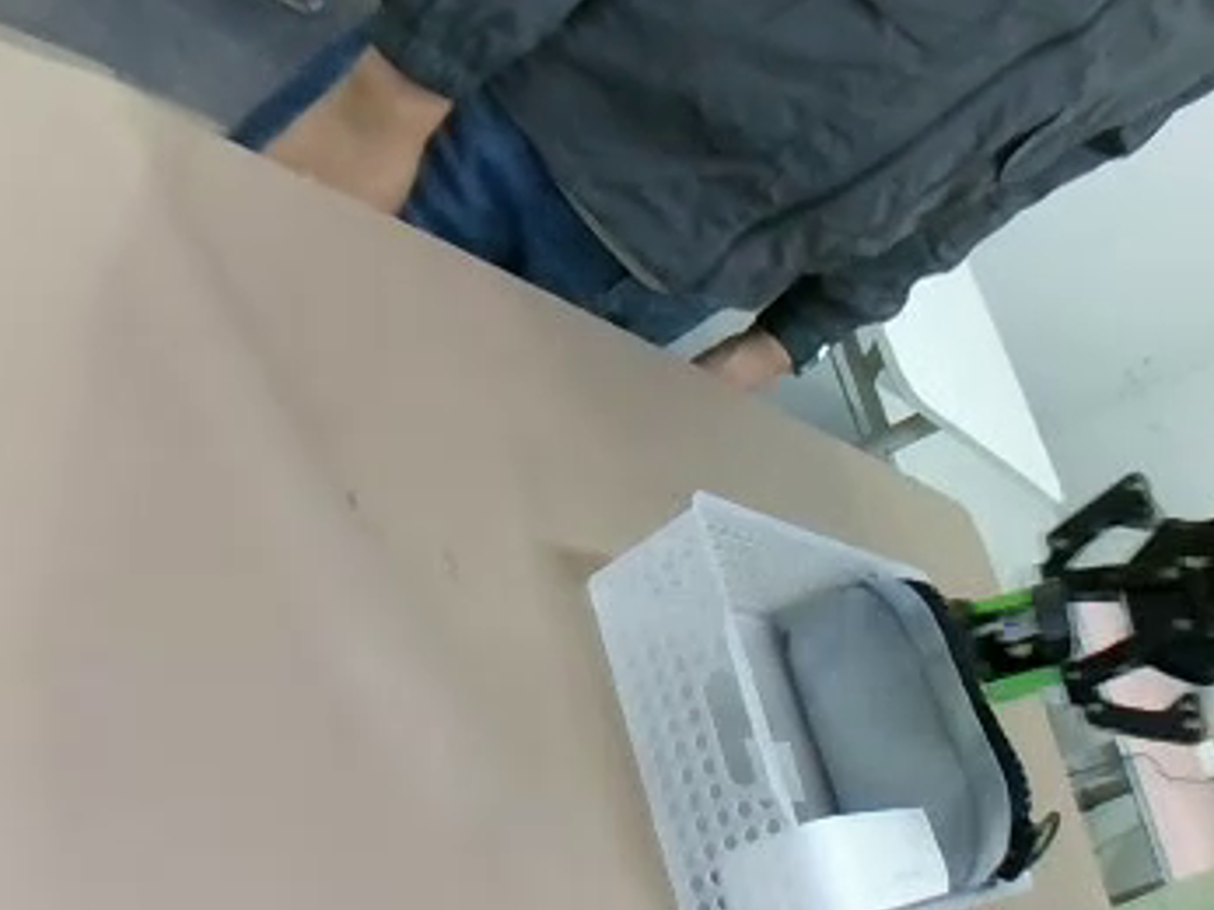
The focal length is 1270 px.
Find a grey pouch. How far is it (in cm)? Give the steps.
Location: (907, 736)
Edges: (833, 589), (978, 884)
Size in the image = √((978 − 833)² + (884 − 589)²) = 329 px
Actual size ≈ 18.8 cm
Depth = focal length × actual size ÷ size in the image = 1270 × 18.8 ÷ 329 = 72.6 cm
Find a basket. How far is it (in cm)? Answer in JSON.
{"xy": [774, 873], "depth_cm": 53.3}
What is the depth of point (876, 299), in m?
0.926
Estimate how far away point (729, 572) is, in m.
0.664
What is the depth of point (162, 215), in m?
0.443
